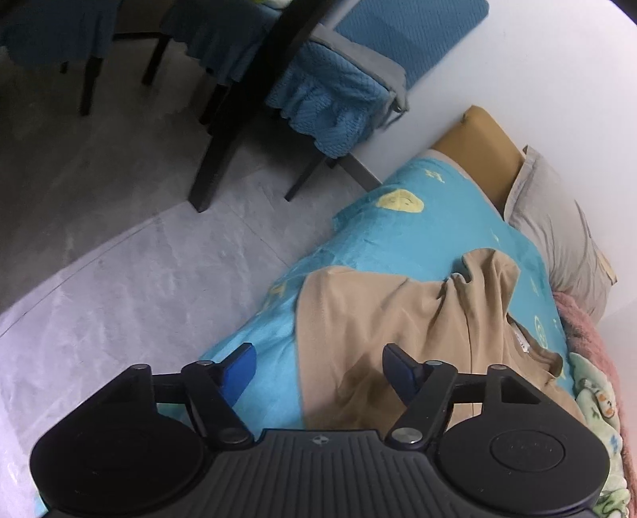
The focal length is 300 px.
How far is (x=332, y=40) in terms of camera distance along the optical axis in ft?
1.815

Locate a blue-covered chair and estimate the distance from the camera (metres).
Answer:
(339,92), 0.580 metres

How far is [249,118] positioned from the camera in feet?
1.561

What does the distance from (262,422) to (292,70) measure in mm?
729

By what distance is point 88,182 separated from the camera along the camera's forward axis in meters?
0.484

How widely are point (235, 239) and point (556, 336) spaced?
0.855 meters

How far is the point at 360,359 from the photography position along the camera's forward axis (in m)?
0.178

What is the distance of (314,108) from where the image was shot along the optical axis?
63.0cm

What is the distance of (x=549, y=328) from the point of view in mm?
547

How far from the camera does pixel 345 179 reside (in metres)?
1.095

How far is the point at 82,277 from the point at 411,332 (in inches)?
21.31

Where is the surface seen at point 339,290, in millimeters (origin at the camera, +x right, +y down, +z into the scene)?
(12, 9, 206)

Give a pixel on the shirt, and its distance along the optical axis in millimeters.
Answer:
(390,318), 212 millimeters

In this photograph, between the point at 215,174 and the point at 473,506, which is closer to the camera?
the point at 473,506

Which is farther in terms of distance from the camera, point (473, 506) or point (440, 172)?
point (440, 172)

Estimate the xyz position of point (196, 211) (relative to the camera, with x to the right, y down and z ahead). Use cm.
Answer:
(-29.0, -15.3, 63.3)

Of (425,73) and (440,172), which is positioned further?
(425,73)

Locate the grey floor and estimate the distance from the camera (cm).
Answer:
(139,259), 50.0 cm

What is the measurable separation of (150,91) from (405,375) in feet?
3.538

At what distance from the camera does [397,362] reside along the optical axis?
12.4 centimetres
